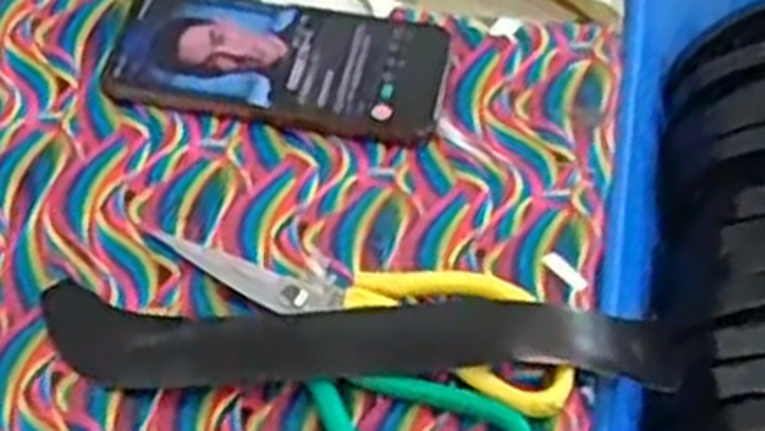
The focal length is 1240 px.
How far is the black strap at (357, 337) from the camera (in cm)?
53.4
